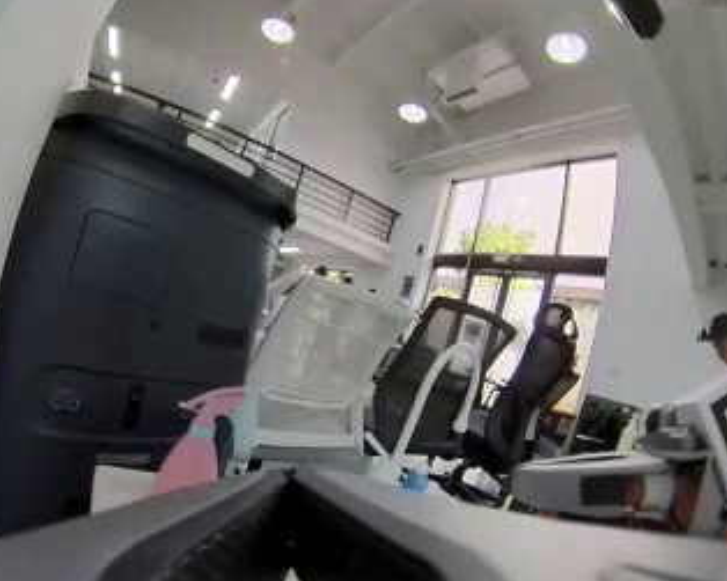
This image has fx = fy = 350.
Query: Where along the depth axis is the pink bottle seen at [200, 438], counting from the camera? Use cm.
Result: 36 centimetres
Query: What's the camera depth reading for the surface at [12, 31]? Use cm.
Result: 15 centimetres
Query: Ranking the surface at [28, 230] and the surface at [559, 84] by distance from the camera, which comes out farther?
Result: the surface at [559, 84]
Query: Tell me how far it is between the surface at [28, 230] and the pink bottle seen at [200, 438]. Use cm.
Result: 39 centimetres
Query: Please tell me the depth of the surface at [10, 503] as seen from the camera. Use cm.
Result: 32 centimetres
